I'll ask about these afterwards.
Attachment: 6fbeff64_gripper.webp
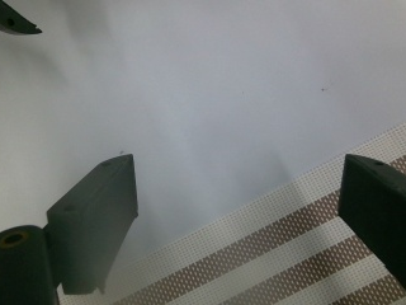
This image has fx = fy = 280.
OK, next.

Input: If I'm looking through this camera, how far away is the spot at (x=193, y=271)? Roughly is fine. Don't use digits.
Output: One hundred forty millimetres
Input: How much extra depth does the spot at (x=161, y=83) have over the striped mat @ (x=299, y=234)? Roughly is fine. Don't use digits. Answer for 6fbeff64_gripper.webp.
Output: Twenty-three millimetres
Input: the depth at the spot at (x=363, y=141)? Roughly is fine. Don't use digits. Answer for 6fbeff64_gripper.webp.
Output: One hundred forty millimetres
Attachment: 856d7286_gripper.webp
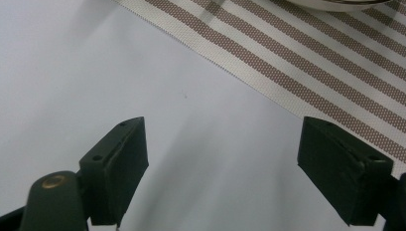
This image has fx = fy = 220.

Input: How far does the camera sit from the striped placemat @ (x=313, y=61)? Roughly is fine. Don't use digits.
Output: One hundred seventy-five millimetres
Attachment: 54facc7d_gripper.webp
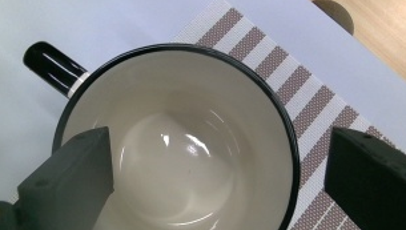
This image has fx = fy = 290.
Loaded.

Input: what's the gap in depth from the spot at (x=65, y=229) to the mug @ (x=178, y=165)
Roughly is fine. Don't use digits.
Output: One hundred nineteen millimetres
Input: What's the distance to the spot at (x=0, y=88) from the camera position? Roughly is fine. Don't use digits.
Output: One hundred ninety-five millimetres
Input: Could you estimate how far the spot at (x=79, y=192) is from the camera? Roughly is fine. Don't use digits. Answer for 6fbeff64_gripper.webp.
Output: Seventy-three millimetres
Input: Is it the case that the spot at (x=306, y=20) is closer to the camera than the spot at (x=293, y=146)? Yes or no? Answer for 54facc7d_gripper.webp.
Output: No
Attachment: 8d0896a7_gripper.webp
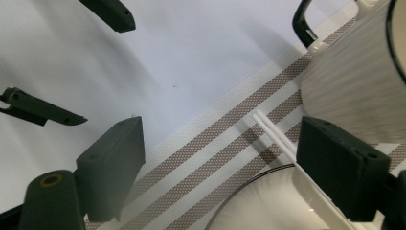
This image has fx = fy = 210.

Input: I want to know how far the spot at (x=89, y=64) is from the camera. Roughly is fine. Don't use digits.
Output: One hundred ninety-nine millimetres
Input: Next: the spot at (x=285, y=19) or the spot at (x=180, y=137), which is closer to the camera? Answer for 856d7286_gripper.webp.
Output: The spot at (x=180, y=137)
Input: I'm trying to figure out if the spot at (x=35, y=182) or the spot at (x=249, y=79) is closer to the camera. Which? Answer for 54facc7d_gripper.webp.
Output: The spot at (x=35, y=182)
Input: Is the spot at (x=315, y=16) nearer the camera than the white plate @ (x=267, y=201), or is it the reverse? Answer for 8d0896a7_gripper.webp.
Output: The white plate @ (x=267, y=201)
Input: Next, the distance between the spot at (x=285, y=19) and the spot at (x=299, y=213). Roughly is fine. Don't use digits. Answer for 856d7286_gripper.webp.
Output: One hundred fifty-three millimetres
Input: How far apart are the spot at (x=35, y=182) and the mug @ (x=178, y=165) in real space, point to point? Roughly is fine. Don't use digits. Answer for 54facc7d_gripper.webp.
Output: One hundred twenty-six millimetres
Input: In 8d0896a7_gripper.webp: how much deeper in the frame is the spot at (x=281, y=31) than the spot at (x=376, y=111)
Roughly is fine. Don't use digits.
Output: Eighty-eight millimetres
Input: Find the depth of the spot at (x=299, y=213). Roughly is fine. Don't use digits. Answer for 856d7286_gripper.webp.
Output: One hundred thirty-nine millimetres
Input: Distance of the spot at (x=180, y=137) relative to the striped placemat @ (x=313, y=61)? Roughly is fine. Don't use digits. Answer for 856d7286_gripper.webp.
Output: One hundred twenty-three millimetres
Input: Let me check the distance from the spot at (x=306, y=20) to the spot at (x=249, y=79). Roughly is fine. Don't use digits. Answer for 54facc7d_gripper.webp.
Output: One hundred forty-eight millimetres
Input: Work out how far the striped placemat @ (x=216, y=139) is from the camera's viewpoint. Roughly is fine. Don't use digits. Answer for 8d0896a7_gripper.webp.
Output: One hundred eighty-five millimetres
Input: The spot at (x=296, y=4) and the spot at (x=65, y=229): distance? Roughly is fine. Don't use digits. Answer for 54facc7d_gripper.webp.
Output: Two hundred twenty-six millimetres
